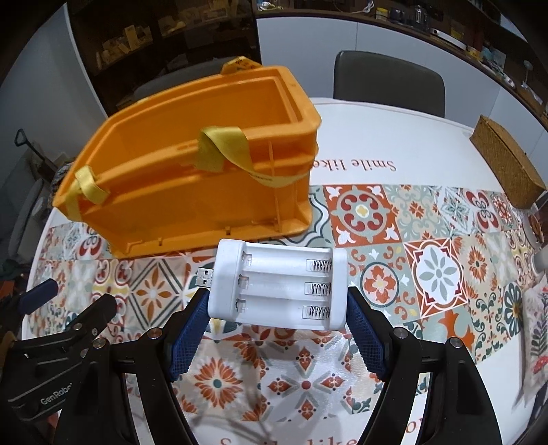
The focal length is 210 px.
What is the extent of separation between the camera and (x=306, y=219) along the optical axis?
23.8 centimetres

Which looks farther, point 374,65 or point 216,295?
point 374,65

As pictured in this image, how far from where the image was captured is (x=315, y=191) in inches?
11.35

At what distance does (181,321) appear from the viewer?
0.258ft

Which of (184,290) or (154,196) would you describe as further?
(184,290)

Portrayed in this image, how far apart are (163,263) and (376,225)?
11.22 inches

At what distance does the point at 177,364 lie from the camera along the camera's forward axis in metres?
0.062

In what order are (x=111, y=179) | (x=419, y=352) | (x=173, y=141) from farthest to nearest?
(x=173, y=141) > (x=111, y=179) > (x=419, y=352)

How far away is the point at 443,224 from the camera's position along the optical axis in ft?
0.813

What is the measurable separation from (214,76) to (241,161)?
204 mm

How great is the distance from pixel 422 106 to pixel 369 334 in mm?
668

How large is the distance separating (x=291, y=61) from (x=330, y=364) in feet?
3.067

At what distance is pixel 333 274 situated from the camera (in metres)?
0.107

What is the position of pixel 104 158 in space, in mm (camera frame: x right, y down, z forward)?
(-250, -112, 215)

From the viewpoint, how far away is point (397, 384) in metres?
0.045

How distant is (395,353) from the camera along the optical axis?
0.061 m

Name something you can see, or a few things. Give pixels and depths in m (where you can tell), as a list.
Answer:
- patterned tile tablecloth (428,240): 0.238 m
- white USB battery charger (279,284): 0.114 m
- woven box (507,164)

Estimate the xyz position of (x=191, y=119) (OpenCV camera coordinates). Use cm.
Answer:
(-12.9, -17.5, 26.3)
